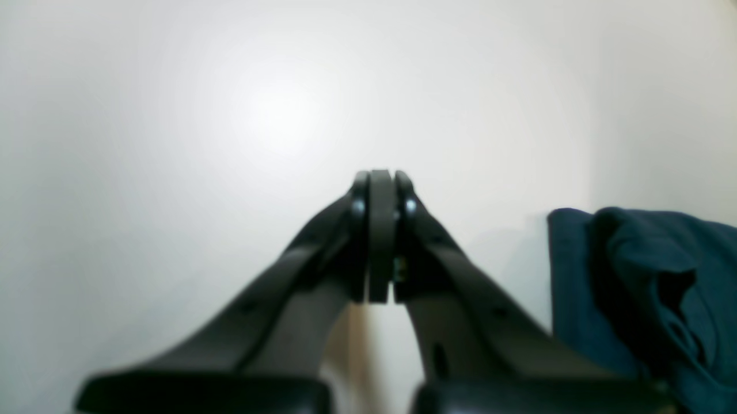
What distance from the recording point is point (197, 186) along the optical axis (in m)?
0.149

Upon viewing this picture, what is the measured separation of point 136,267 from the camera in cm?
13.5

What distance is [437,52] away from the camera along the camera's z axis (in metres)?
0.209

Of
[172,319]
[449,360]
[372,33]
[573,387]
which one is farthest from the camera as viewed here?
[372,33]

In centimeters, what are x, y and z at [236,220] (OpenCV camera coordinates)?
(-6.6, 0.5, 15.0)

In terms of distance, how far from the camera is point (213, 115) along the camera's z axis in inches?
6.17

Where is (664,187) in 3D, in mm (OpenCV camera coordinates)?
(231, -18, 246)

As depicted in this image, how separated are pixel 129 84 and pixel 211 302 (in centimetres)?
11.0

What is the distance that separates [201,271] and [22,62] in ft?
0.397

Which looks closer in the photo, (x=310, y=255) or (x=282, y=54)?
(x=310, y=255)

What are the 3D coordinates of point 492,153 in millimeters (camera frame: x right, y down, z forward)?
(78, -37, 207)

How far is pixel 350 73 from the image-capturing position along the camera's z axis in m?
0.186

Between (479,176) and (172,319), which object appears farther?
(479,176)

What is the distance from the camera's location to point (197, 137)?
0.501ft

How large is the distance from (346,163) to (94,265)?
122 millimetres

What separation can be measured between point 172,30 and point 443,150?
0.160m

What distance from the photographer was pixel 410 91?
0.197 meters

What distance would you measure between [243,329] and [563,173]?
232 millimetres

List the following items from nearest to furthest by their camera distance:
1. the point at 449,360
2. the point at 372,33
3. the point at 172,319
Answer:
1. the point at 449,360
2. the point at 172,319
3. the point at 372,33

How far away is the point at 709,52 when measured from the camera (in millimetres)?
310

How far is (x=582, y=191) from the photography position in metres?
0.221

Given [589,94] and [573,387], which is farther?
[589,94]

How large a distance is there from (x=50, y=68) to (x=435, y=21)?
21.2cm
